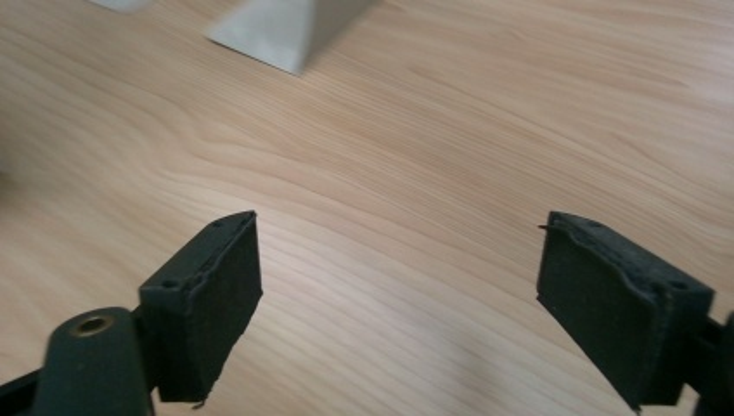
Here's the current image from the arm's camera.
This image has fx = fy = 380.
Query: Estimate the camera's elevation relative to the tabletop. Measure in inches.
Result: It's 6.0 inches up.
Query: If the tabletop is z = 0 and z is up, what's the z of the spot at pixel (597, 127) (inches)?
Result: It's 0.0 inches up.
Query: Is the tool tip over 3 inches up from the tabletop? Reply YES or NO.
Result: NO
